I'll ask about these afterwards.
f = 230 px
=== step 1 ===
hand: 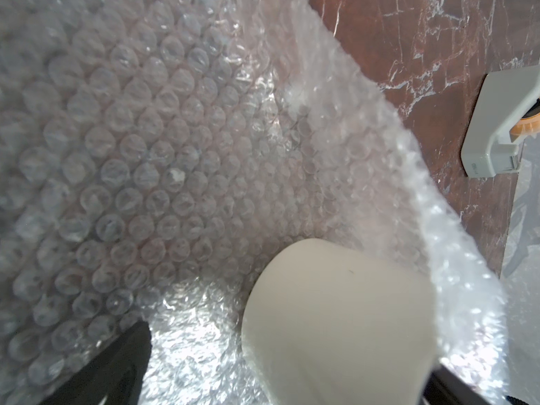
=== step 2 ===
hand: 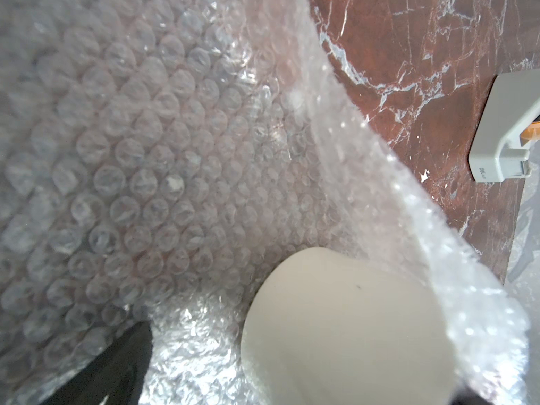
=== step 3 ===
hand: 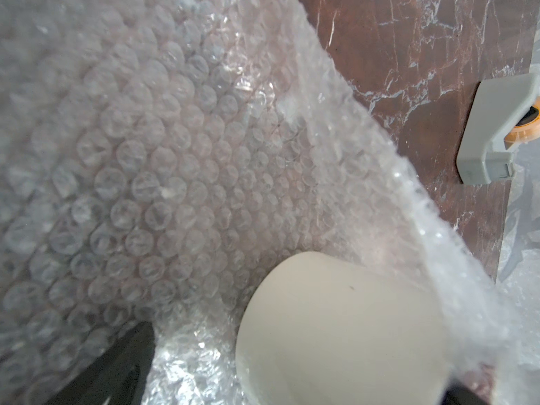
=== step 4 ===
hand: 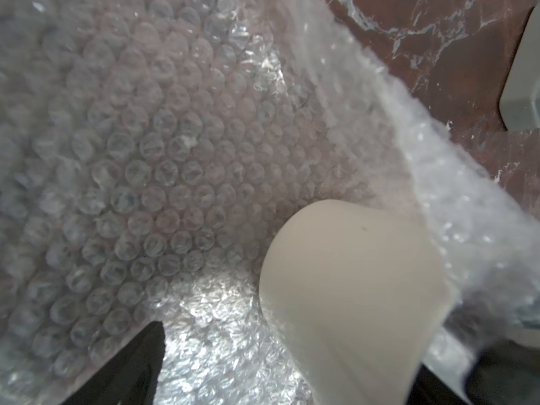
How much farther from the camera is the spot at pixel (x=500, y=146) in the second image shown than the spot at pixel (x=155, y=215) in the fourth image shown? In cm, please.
16
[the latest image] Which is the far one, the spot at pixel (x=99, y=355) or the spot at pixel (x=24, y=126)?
spot at pixel (x=99, y=355)
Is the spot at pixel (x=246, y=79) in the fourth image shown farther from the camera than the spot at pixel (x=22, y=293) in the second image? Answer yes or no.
Yes
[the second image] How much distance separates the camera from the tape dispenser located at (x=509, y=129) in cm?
25
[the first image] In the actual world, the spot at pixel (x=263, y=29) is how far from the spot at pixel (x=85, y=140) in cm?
9
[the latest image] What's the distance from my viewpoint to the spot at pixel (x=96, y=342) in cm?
9
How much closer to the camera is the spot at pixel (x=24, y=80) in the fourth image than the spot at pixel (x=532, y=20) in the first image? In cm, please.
31
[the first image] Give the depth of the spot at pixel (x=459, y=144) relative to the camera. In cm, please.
27
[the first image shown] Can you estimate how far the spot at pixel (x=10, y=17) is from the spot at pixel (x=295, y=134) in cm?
11
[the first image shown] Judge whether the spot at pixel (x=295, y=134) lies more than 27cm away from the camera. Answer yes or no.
No
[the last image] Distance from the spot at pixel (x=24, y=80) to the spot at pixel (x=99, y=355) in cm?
10
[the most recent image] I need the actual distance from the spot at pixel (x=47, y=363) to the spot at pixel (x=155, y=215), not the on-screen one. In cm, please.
6
